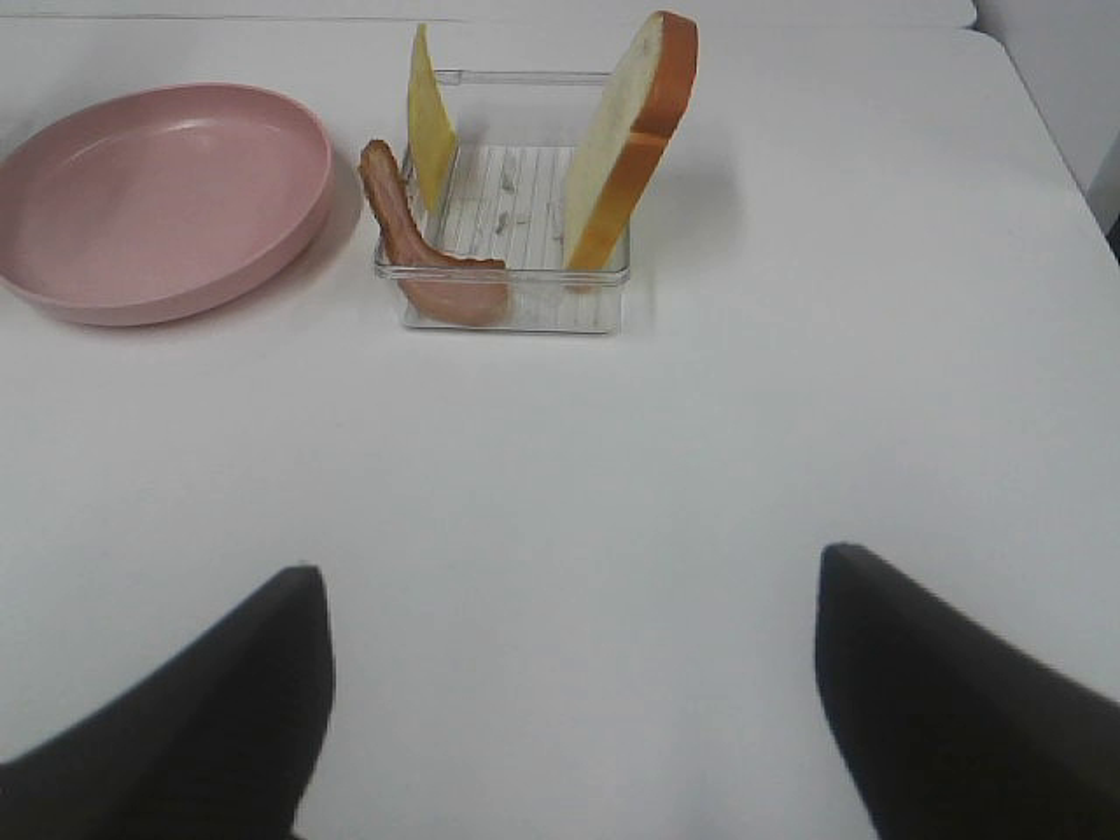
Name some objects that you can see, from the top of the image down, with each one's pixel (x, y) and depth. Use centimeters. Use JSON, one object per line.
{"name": "bread slice", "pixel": [648, 93], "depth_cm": 41.3}
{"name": "yellow cheese slice", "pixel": [431, 133], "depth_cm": 53.7}
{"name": "pink plate", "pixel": [163, 203], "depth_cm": 54.4}
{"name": "brown sausage", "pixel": [466, 303], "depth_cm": 46.6}

